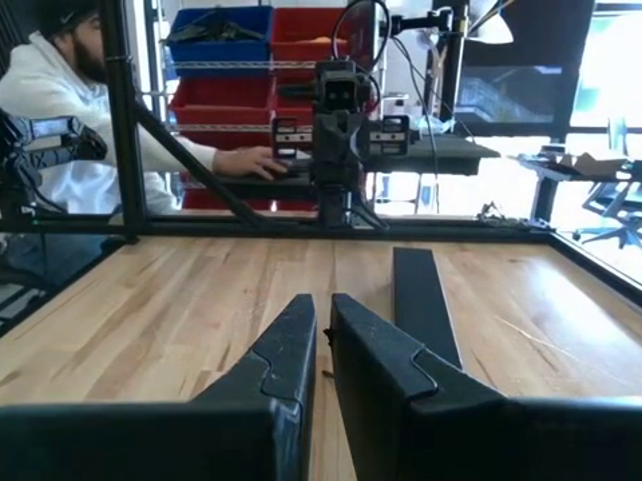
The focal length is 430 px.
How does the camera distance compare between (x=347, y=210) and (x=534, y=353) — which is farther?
(x=347, y=210)

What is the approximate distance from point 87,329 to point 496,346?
0.432 m

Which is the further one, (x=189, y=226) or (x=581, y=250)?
(x=189, y=226)

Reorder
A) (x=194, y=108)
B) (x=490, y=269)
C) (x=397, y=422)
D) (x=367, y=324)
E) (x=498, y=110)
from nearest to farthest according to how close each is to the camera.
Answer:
(x=397, y=422) → (x=367, y=324) → (x=490, y=269) → (x=194, y=108) → (x=498, y=110)

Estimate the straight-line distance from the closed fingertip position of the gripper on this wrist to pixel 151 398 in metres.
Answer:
0.308

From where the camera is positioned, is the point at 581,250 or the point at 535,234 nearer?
the point at 581,250

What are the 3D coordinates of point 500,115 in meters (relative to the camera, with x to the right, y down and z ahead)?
(1.339, -0.939, 3.362)

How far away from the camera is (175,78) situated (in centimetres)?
266.9

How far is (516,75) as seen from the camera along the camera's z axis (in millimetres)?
3274

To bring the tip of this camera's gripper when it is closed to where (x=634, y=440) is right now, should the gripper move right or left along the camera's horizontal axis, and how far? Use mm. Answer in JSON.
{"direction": "right", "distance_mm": 23}

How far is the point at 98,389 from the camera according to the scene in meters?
0.363

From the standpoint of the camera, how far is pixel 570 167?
2423 mm

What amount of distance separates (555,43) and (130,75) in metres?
3.386

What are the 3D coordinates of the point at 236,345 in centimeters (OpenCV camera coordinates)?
(-8.7, 10.7, 43.5)

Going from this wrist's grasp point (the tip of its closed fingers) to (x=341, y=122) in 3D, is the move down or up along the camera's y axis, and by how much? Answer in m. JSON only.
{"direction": "up", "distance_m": 0.172}

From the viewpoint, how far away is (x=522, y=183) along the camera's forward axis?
2.980 meters

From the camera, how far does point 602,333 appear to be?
1.596ft

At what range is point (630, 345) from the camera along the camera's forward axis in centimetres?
46.6

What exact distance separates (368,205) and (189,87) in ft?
7.439

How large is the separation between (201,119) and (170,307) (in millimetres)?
2345

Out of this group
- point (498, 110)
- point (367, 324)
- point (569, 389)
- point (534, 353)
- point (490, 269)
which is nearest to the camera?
point (367, 324)

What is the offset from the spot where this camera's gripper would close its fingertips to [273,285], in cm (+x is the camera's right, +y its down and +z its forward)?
(-6.6, 4.1, 46.3)

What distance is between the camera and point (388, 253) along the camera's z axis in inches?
27.50

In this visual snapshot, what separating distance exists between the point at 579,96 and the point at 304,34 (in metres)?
2.192

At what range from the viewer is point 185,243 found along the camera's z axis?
2.379 ft

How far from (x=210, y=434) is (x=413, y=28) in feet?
5.032

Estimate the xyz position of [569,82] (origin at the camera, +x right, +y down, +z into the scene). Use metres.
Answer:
(1.802, -1.159, 3.304)
